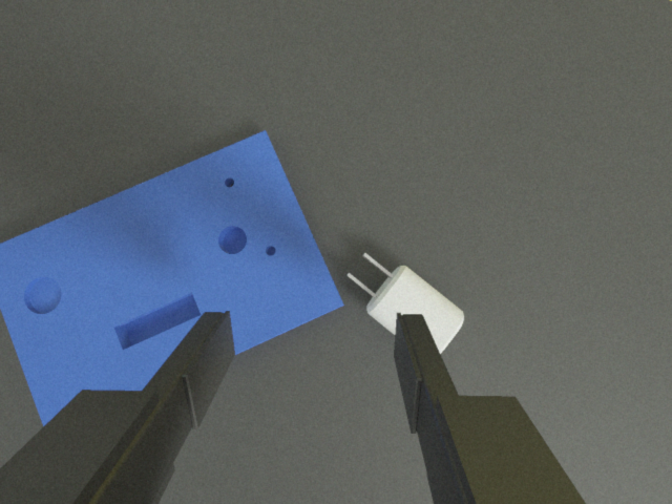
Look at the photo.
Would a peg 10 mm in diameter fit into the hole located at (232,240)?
yes
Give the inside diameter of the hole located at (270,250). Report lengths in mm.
5 mm
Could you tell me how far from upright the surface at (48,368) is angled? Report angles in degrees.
90 deg
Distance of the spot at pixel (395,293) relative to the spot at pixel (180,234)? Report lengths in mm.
111 mm
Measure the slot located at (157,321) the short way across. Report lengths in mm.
12 mm
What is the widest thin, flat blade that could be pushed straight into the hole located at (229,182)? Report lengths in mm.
5 mm
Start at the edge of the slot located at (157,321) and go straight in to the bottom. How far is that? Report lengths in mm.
8 mm
